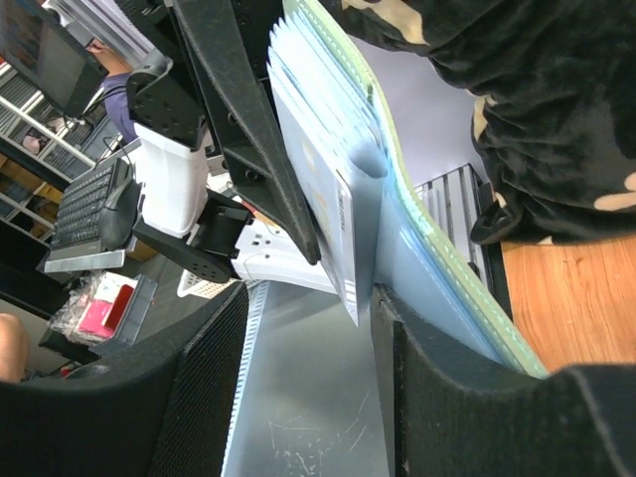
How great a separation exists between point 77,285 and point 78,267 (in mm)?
3828

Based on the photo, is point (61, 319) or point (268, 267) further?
point (61, 319)

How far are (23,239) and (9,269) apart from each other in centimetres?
51.8

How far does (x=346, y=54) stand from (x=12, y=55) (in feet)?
2.443

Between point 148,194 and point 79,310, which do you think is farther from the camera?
point 79,310

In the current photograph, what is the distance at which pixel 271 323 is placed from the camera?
2.752 ft

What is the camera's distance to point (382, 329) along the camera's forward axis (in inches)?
4.74

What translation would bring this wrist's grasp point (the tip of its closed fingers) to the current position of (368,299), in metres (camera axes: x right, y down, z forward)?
(0.021, 0.003, 0.003)

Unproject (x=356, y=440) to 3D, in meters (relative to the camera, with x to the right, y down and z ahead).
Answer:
(0.050, 0.264, 0.558)

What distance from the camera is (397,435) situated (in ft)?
0.317

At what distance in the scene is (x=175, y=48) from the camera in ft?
0.888

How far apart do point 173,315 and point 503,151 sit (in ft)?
9.869

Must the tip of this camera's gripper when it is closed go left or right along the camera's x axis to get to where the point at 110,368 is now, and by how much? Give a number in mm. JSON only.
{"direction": "left", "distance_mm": 34}

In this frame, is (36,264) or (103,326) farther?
(36,264)

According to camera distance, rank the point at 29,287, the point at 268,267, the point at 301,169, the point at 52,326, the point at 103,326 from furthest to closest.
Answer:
1. the point at 29,287
2. the point at 52,326
3. the point at 103,326
4. the point at 268,267
5. the point at 301,169

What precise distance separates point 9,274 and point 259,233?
4.247 m

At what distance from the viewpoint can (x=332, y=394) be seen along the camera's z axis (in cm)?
63.2

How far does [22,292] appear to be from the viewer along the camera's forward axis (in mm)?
3774

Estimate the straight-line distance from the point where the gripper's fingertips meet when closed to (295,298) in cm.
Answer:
69.4

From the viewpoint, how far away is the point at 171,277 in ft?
11.821

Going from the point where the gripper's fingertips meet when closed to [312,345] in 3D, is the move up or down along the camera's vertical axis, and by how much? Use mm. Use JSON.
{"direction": "down", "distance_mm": 161}

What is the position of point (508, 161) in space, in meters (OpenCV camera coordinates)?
(0.239, -0.097, 0.528)

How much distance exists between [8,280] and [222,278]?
4148mm

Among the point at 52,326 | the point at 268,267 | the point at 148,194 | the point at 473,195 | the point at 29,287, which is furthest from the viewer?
the point at 29,287

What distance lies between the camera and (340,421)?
1.948ft

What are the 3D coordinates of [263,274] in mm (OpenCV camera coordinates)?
(-64, 43, 509)

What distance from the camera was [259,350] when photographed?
0.813 metres
